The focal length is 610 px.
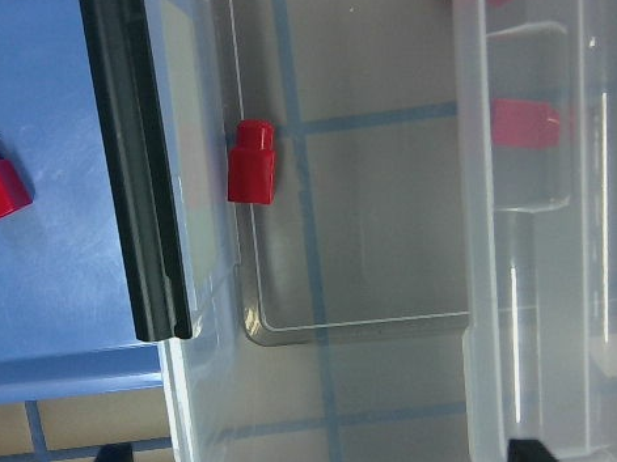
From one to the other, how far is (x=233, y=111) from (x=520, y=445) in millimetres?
338

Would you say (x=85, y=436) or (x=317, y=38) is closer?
(x=317, y=38)

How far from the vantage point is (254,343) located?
1.527ft

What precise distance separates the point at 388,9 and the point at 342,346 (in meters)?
0.249

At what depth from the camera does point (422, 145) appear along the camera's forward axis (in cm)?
44.9

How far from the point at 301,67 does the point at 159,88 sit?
0.189 meters

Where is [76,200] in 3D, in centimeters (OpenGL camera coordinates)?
(-17.2, 2.2, -44.2)

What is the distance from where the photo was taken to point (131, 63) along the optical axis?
10.05 inches

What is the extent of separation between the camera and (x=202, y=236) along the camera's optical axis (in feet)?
1.087

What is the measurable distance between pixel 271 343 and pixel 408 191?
154mm

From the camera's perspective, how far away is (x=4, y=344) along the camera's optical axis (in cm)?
45.8

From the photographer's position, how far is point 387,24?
43.2 centimetres

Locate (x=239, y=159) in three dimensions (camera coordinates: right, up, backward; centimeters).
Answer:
(-4.7, 4.9, -40.7)

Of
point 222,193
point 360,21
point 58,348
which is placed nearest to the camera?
point 222,193

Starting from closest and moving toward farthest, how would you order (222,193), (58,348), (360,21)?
1. (222,193)
2. (360,21)
3. (58,348)

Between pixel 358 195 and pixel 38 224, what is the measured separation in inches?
9.44

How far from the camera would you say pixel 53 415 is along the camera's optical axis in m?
0.472

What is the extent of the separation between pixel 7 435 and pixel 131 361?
0.416 ft

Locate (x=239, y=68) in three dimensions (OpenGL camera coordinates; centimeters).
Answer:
(-4.9, 11.5, -43.0)

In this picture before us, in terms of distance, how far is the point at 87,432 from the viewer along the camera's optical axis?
1.562 ft

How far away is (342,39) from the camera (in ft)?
1.417

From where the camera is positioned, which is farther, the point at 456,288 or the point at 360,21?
the point at 456,288

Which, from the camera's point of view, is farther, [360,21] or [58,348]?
[58,348]
